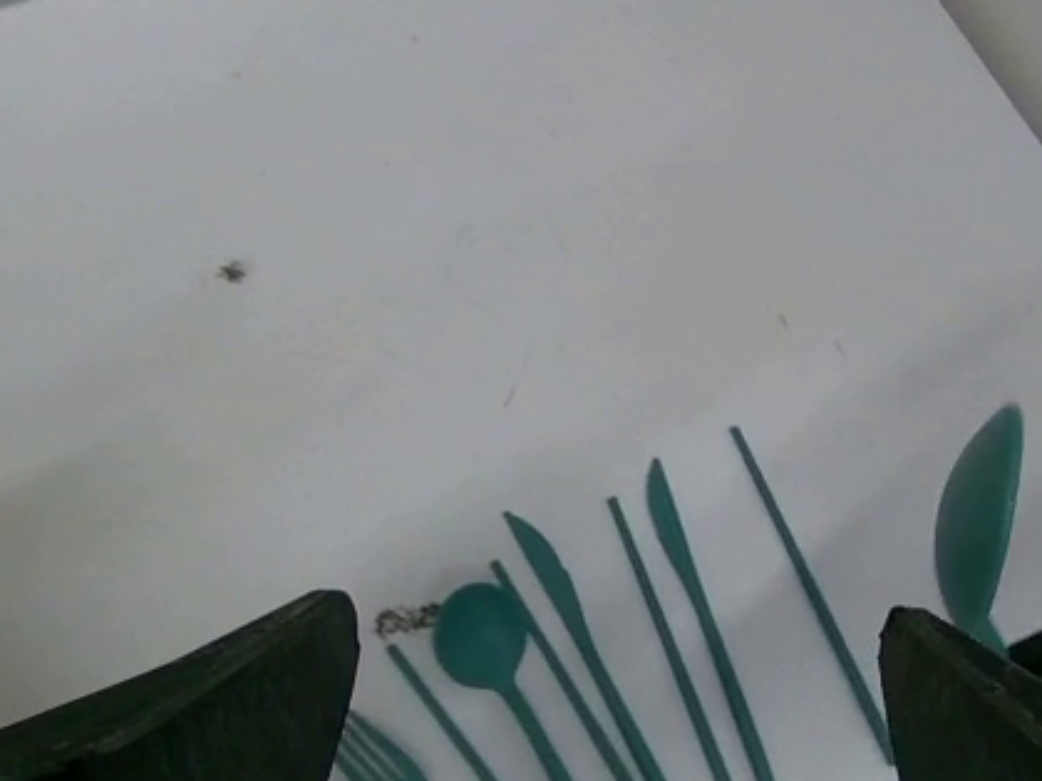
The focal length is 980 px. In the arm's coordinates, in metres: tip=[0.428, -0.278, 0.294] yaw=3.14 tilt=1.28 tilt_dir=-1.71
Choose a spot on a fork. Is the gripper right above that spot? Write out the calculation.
Fork: at (373, 762)
Going straight down, the gripper lands at: (354, 772)
Gap right in the image ≈ 0.006 m
Gap up in the image ≈ 0.004 m
Image right, in the arm's axes = (cos(yaw), sin(yaw)) = (cos(3.14), sin(3.14)) = (-1.000, 0.002)
Image up, in the arm's axes = (-sin(yaw), cos(yaw)) = (-0.002, -1.000)
Move = gap right × image right + gap up × image up = 0.006 × (-1.000, 0.002) + 0.004 × (-0.002, -1.000) = (-0.006, -0.004) m
New position = tip + move = (0.428, -0.278) + (-0.006, -0.004) = (0.422, -0.282) m
Distance to move = √((-0.006)² + (-0.004)²) = 0.007 m
Lined up (within 0.02 m)? 0.007 < 0.02, so yes
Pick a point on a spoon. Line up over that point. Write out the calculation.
Spoon: at (480, 635)
Going straight down, the gripper lands at: (354, 772)
Gap right in the image ≈ 0.044 m
Gap up in the image ≈ 0.057 m
Image right, in the arm's axes = (cos(yaw), sin(yaw)) = (cos(3.14), sin(3.14)) = (-1.000, 0.002)
Image up, in the arm's axes = (-sin(yaw), cos(yaw)) = (-0.002, -1.000)
Move = gap right × image right + gap up × image up = 0.044 × (-1.000, 0.002) + 0.057 × (-0.002, -1.000) = (-0.044, -0.057) m
New position = tip + move = (0.428, -0.278) + (-0.044, -0.057) = (0.384, -0.335) m
Distance to move = √((-0.044)² + (-0.057)²) = 0.072 m
Lined up to begin with (within 0.02 m)? 0.072 ≥ 0.02, so no
